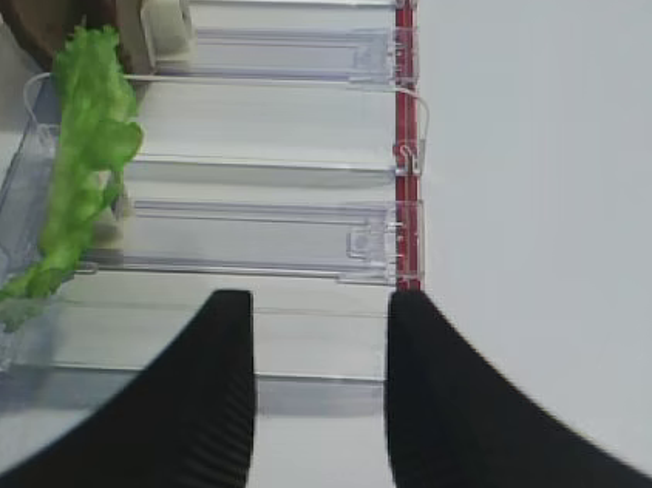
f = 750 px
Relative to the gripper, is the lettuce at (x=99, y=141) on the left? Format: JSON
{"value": true}

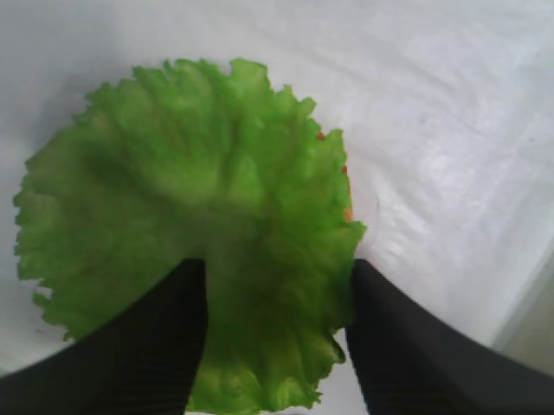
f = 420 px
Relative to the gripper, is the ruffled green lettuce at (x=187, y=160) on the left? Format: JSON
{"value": true}

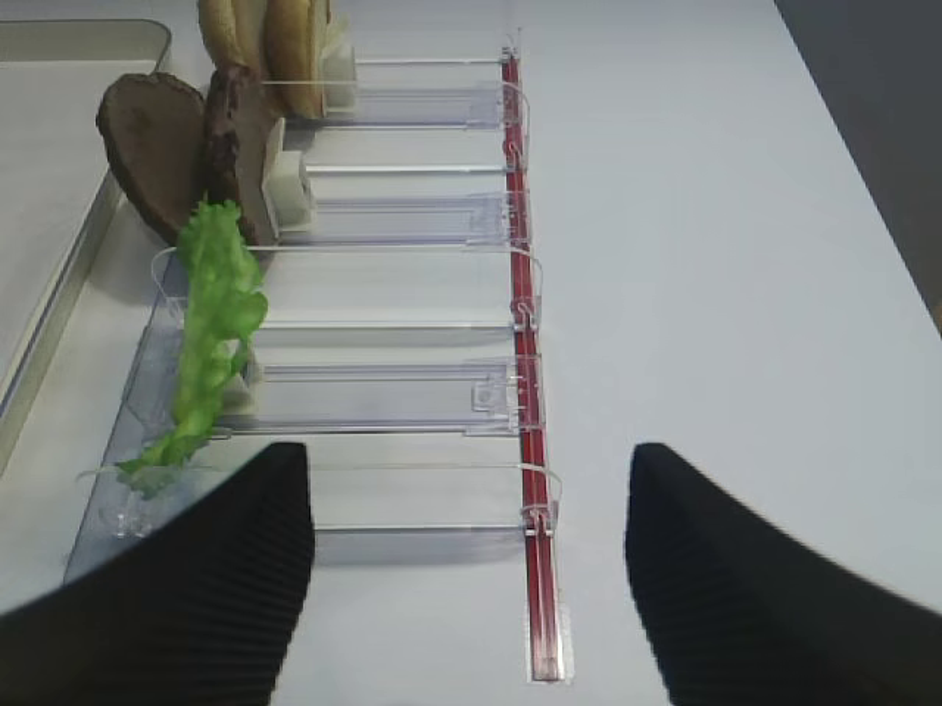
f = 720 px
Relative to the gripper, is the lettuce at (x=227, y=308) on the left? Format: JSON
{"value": true}

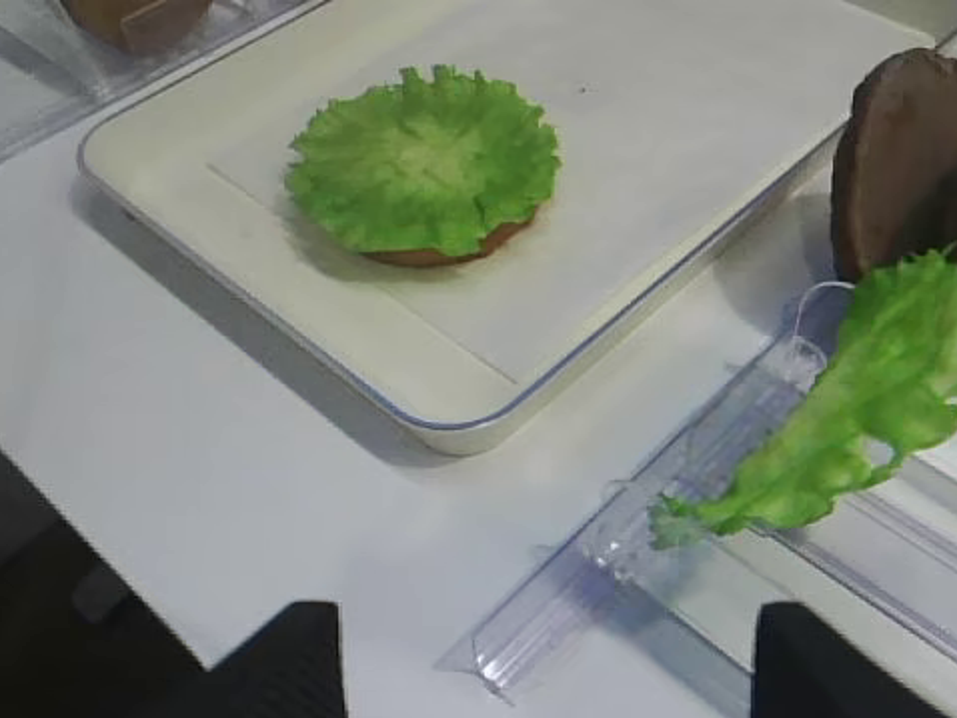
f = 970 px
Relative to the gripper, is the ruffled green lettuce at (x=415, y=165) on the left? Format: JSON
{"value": true}

